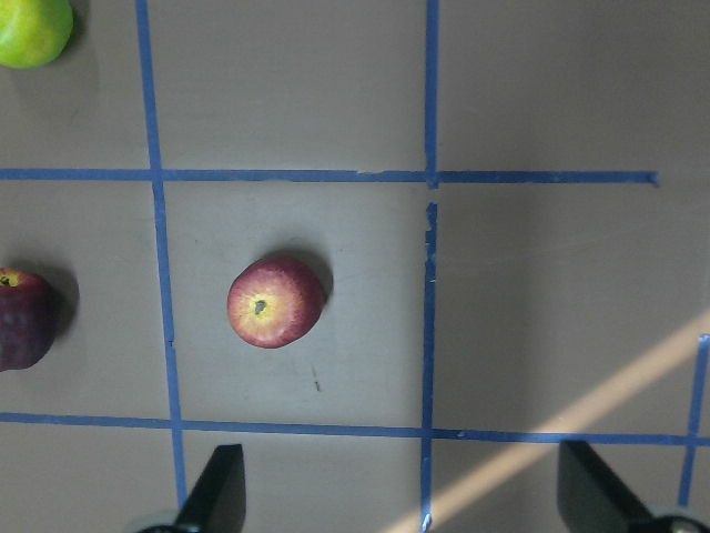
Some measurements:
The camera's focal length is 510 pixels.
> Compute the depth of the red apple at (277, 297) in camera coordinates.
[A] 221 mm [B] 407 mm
[B] 407 mm
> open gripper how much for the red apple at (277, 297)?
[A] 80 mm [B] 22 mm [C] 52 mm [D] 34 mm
[A] 80 mm
